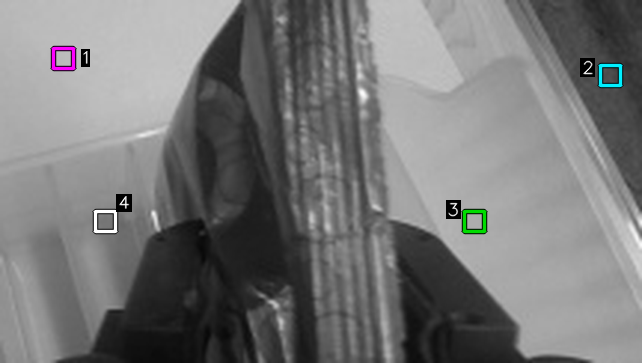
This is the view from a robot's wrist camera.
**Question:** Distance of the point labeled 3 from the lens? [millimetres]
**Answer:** 217 mm

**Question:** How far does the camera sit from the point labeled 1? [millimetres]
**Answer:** 262 mm

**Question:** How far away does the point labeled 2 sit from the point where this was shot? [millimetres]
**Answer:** 1240 mm

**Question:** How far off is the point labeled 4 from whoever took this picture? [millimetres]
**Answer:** 240 mm

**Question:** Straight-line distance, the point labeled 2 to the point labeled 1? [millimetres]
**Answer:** 1161 mm

